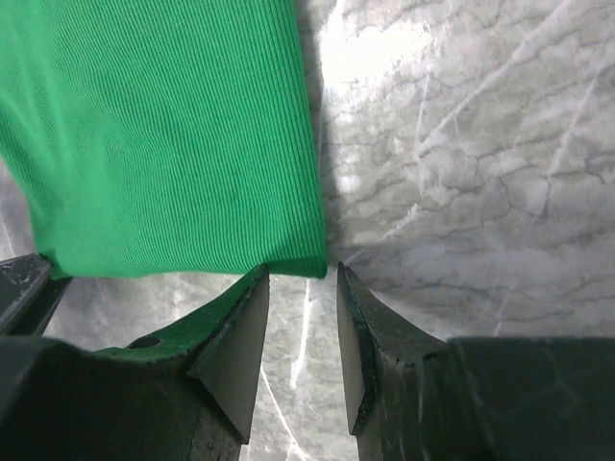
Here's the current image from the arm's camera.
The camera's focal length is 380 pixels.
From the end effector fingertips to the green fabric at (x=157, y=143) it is 7.9 cm.
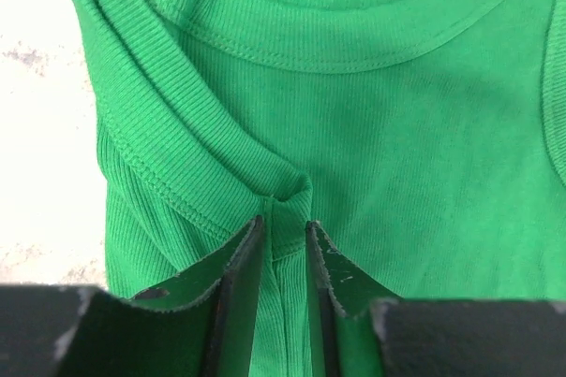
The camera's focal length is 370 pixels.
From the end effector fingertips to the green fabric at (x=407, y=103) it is 7.6 cm.
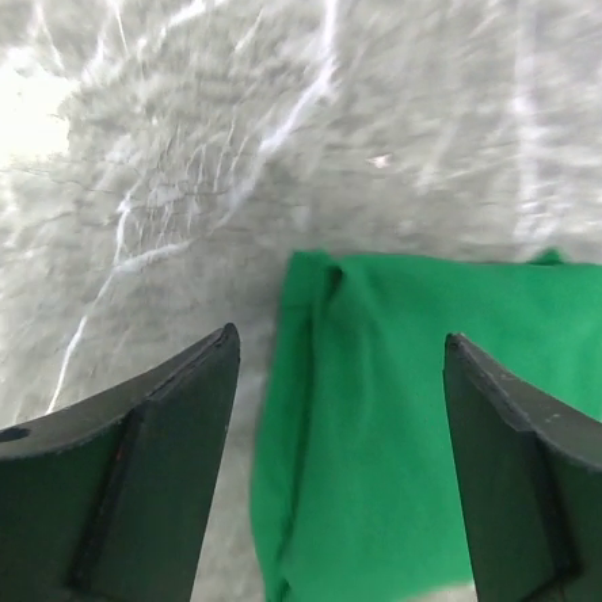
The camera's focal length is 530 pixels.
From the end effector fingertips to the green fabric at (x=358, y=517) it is 11.8 cm.
